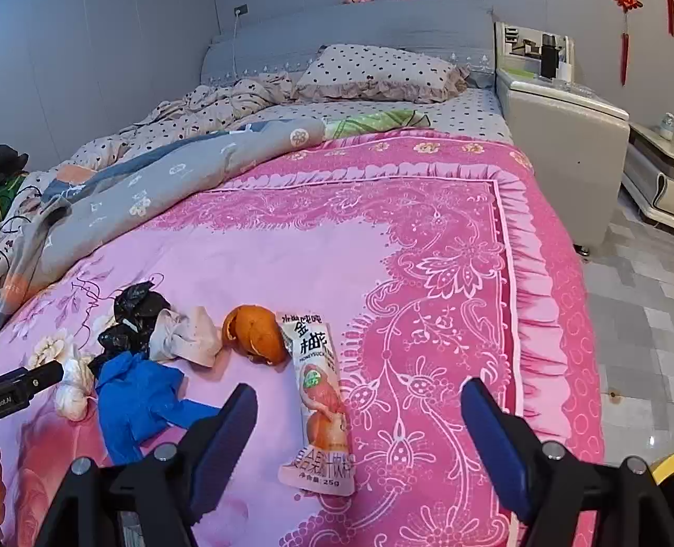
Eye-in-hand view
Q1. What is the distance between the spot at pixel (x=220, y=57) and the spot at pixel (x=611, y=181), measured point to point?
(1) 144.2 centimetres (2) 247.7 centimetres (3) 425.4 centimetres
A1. 2

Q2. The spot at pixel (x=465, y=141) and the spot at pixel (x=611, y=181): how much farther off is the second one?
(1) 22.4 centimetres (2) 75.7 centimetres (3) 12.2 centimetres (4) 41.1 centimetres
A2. 1

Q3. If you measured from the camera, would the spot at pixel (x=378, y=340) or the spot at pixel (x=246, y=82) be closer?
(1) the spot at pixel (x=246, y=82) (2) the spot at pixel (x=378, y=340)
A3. 2

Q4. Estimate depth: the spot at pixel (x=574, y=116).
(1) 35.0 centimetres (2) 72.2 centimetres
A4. 2

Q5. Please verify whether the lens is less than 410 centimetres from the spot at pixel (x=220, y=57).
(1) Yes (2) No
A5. 1

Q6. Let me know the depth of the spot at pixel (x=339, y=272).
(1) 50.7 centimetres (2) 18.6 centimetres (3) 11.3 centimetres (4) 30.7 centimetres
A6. 4

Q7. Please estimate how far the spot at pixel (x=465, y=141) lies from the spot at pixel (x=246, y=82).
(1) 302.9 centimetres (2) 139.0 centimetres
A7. 2

